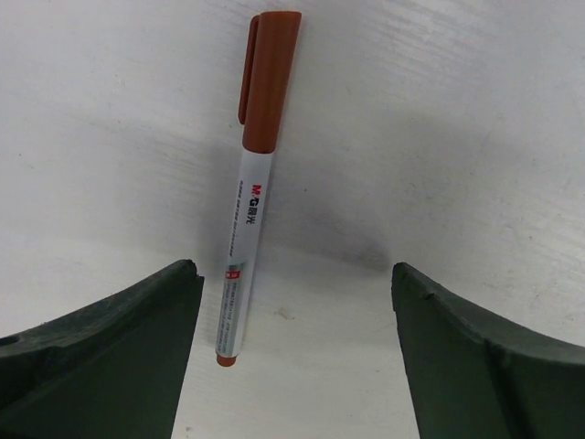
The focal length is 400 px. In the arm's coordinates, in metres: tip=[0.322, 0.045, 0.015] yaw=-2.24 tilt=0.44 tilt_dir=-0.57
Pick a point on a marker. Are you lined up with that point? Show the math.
Marker: pixel (272, 38)
Going straight down, the gripper lands at: (295, 258)
Gap right in the picture ≈ -0.004 m
Gap up in the picture ≈ 0.078 m
Picture right, in the arm's axes = (cos(yaw), sin(yaw)) = (cos(-2.24), sin(-2.24)) = (-0.620, -0.784)
Picture up, in the arm's axes = (-sin(yaw), cos(yaw)) = (0.784, -0.620)
Move = gap right * picture right + gap up * picture up = -0.004 * (-0.620, -0.784) + 0.078 * (0.784, -0.620) = (0.064, -0.045) m
Target = tip + move = (0.322, 0.045) + (0.064, -0.045) = (0.386, 0.000) m
Length of the move = sqrt(0.064^2 + (-0.045)^2) = 0.078 m
Lined up (within 0.02 m)? 0.078 >= 0.02, so no
